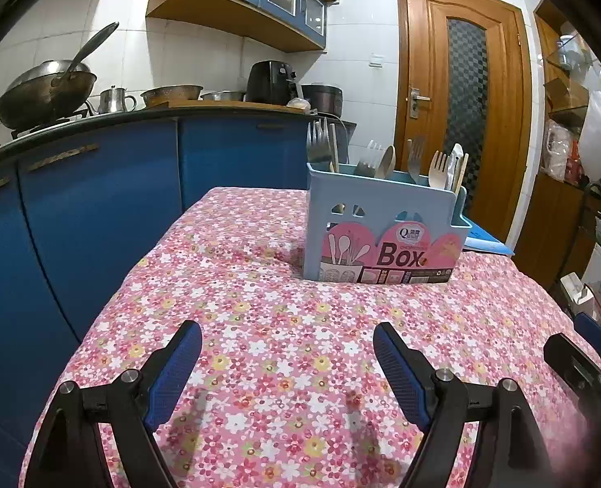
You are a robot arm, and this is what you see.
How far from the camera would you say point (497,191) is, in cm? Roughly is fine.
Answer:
roughly 114 cm
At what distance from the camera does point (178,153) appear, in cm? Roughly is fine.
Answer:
roughly 52 cm
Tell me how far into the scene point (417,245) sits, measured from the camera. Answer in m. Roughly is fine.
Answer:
roughly 0.23 m
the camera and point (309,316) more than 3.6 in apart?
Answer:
yes
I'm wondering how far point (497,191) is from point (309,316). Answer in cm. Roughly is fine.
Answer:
roughly 155 cm
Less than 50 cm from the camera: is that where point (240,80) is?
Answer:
no
